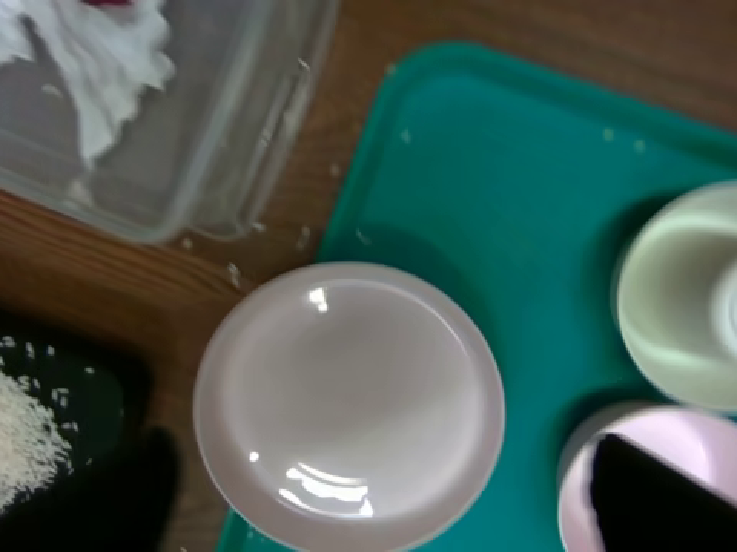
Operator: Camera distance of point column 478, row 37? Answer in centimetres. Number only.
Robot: 30.2
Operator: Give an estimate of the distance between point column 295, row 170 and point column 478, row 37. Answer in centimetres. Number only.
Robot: 14.0
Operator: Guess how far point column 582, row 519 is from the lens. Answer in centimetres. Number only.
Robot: 30.2
